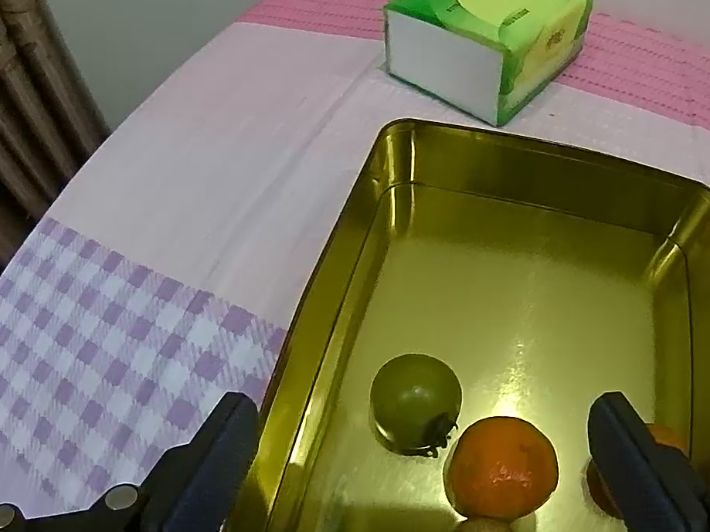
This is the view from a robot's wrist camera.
Which direction, right or left, would a robot push the gold tin @ <705, 238> to get it to the green tissue pack @ <490, 38>?
Options: right | left
Answer:
left
Is the green tomato @ <414, 401> on the right-hand or left-hand side of the gold tin @ <705, 238> in this picture?
Options: left | right
Answer:
left
Relative to where the green tissue pack @ <490, 38> is, is the green tomato @ <414, 401> farther from the lens or closer to it?
Options: closer | farther
Answer:
closer
Is the green tomato @ <414, 401> narrower than a width of 1.5 cm?
Options: No | Yes
Answer:
No
Tell me whether the gold tin @ <705, 238> needs to go down or up in the image to reach the green tissue pack @ <490, 38>.
Options: up | down
Answer:
up
which way does the gold tin @ <705, 238> move in the image to get to the green tomato @ <414, 401>, up or down?
Options: down | up
Answer:
down
